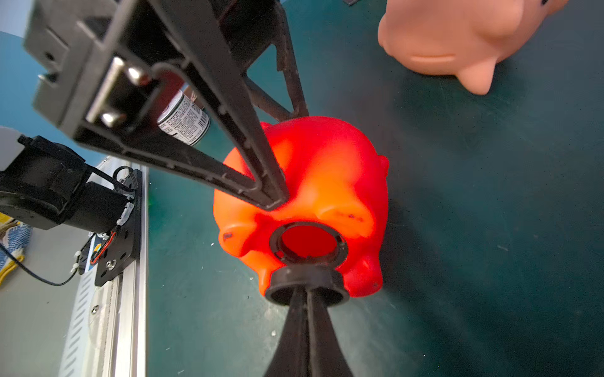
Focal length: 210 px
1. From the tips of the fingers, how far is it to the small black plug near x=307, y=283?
The Euclidean distance from the gripper fingertips to the small black plug near x=307, y=283 is 1.3 centimetres.
